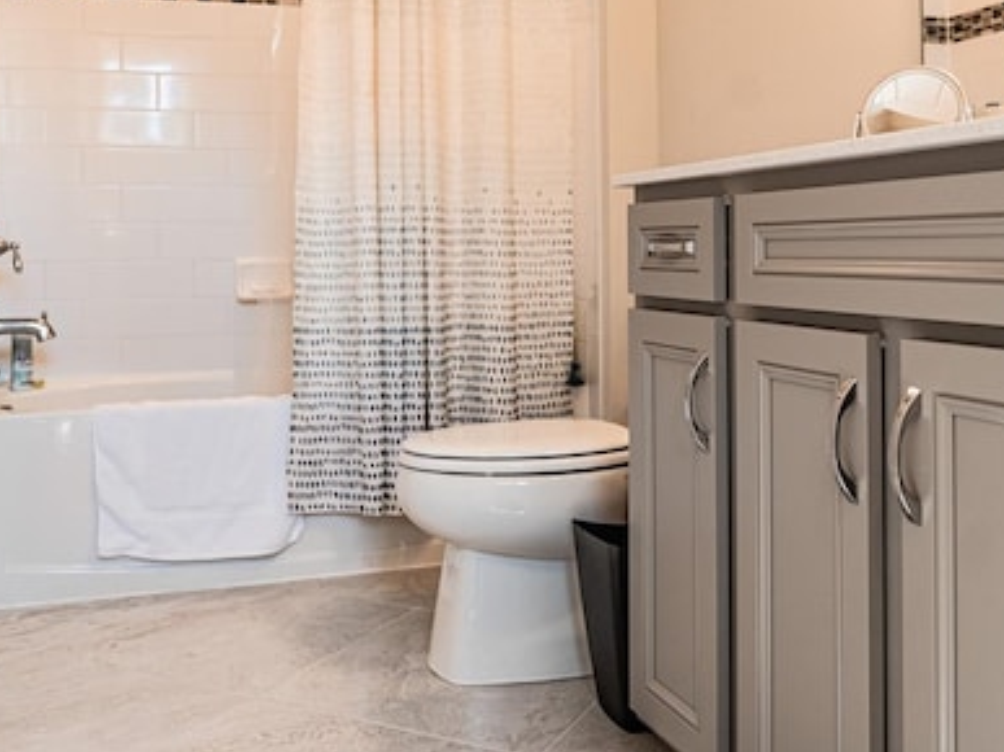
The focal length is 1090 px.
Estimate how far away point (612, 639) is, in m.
1.796
